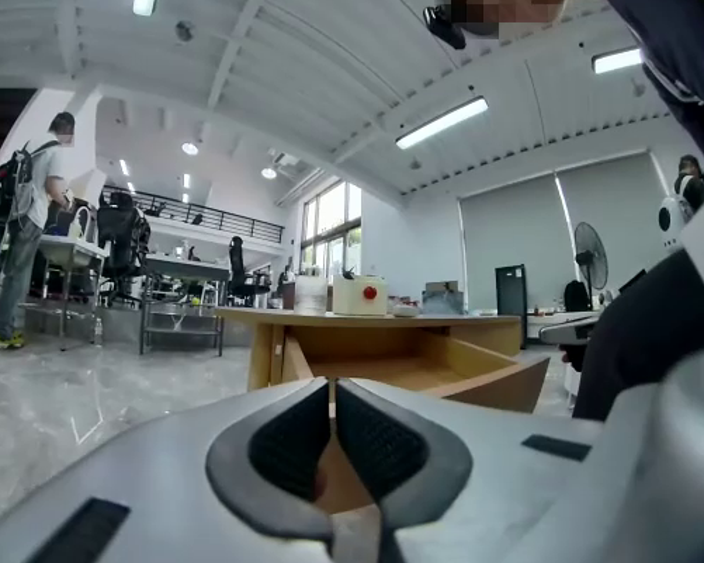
[request] How far into the scene is pixel (235, 87), counting from the camera?
[reply] 172 cm
[request] Along the viewing direction, how far away is pixel (328, 146)?
[reply] 295 cm
[request] Pixel (252, 285): how much farther than pixel (210, 100)?
[reply] 125 cm
[request] In this picture, how far from the camera is pixel (336, 135)?
[reply] 271 cm
[request] What's the length of the vector from pixel (252, 285) to pixel (328, 146)?
[reply] 245 cm
[request] I'm wondering how far pixel (336, 135) is from pixel (210, 100).
[reply] 175 cm
[request] Looking at this photo, what's the depth of pixel (444, 134)?
[reply] 260 cm
